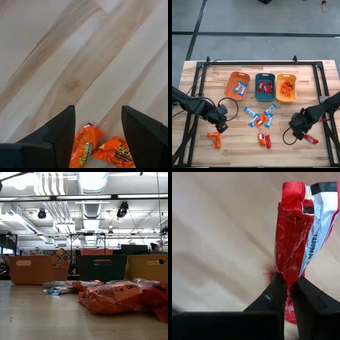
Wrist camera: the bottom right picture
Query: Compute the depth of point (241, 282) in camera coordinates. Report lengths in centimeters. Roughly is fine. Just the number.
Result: 20
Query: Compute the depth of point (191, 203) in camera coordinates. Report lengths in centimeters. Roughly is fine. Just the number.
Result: 15
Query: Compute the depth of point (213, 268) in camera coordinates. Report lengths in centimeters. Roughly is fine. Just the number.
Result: 19
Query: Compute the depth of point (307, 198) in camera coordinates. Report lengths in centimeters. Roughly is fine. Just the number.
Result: 6
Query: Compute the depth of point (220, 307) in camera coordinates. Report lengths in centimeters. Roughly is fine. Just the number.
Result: 24
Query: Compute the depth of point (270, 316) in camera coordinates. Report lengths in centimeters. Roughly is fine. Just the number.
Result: 3
